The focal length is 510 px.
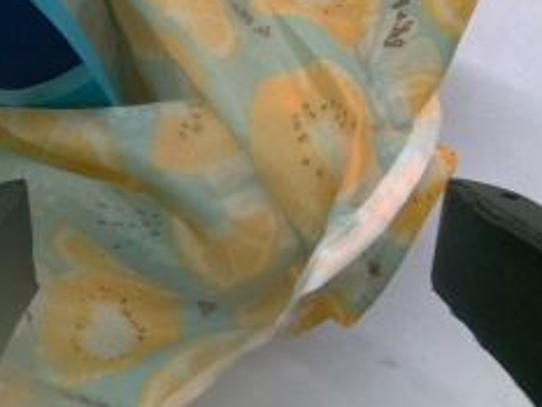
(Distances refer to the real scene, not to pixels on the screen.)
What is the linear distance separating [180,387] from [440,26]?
125 mm

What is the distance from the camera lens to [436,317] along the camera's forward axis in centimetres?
18.2

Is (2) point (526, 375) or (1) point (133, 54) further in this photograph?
(1) point (133, 54)

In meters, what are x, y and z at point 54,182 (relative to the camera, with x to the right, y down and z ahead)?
(-0.046, -0.004, 0.103)

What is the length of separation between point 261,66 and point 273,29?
0.74 inches

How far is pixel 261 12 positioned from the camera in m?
0.14

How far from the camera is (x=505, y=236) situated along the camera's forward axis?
0.09 m

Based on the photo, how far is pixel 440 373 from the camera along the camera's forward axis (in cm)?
17.8

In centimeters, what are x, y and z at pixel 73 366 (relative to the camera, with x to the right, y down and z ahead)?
(-5.1, 4.2, 12.6)

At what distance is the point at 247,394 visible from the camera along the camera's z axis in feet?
0.56

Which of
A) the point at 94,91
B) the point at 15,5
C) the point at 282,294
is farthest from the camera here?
the point at 282,294

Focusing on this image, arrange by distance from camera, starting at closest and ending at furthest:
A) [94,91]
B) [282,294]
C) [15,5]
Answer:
[15,5] → [94,91] → [282,294]

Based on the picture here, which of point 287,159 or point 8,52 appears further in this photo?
point 287,159

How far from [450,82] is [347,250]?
5.06 inches

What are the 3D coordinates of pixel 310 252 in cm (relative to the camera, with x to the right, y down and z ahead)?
(0.9, 1.1, 12.1)

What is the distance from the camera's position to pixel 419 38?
15.9cm

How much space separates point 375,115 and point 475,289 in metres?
0.05

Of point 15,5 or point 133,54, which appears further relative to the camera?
point 133,54

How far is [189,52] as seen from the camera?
0.12 m

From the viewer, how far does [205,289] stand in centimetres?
11.4

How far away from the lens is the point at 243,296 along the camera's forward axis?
121 millimetres

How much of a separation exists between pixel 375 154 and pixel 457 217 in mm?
33

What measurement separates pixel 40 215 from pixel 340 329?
0.11 m
